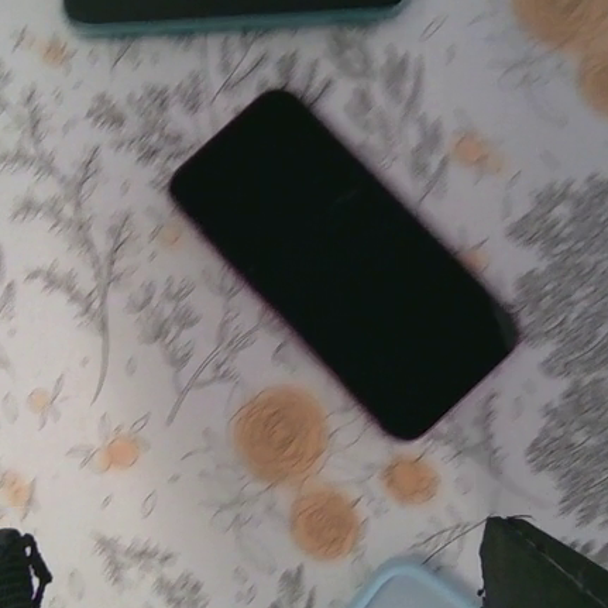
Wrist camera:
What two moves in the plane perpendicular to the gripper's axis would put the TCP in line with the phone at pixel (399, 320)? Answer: Right 53 millimetres, then down 24 millimetres.
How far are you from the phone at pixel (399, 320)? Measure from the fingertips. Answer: 163 millimetres.
